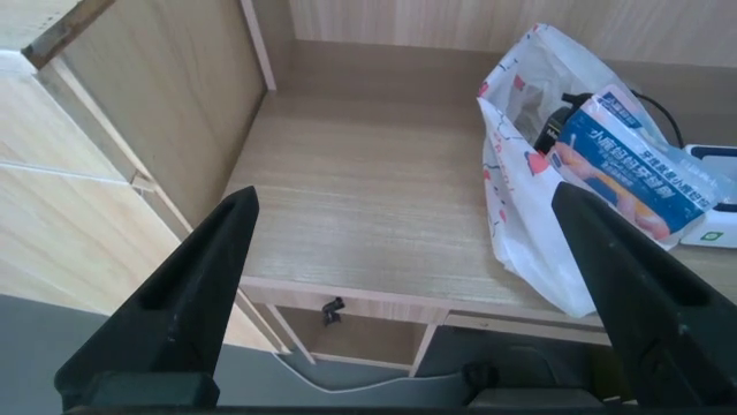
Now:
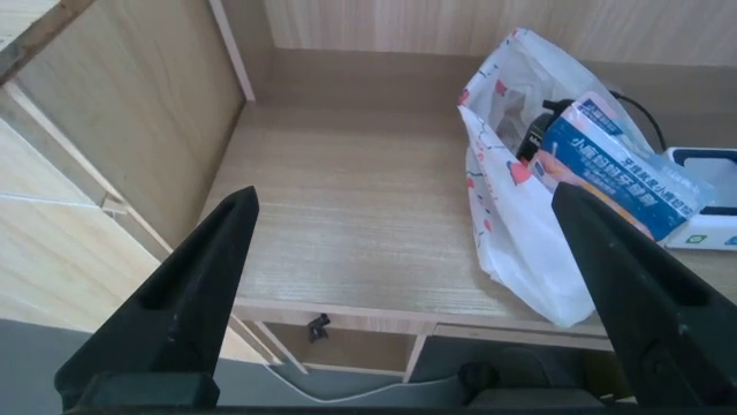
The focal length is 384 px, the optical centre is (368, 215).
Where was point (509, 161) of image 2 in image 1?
[527, 152]
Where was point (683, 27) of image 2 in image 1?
[705, 26]
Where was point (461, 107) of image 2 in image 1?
[480, 99]
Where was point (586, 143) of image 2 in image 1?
[605, 135]
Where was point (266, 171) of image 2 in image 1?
[285, 157]
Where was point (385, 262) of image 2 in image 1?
[400, 248]
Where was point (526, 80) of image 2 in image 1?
[545, 75]
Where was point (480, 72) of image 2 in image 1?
[500, 65]
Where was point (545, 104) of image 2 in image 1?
[564, 97]
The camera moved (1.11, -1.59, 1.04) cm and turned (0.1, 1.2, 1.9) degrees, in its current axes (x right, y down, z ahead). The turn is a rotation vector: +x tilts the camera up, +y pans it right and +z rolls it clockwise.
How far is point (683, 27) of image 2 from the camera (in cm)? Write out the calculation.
In image 1: (705, 26)
Lens distortion: small
With the camera's turn undone = (705, 26) rotated by (-0.1, -1.2, -1.9) degrees = (684, 19)
Disparity in y = 19 - 27 = -8 px, too small to triangulate
Estimated depth ≈ 61.0 cm
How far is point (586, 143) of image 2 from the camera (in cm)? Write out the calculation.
In image 1: (605, 135)
Lens distortion: small
With the camera's turn undone = (605, 135) rotated by (-0.1, -1.2, -1.9) degrees = (591, 129)
Disparity in y = 129 - 143 = -14 px
Pixels from centre = 129 - 215 = -86 px
Depth = (focal length · move down - pixels from centre · move ahead) / disparity = (384 · (-1.59) - (-86) · 1.04) / (-14) = (-610.56 - (-89.44)) / (-14) = -521.12 / (-14) = 37.2 cm
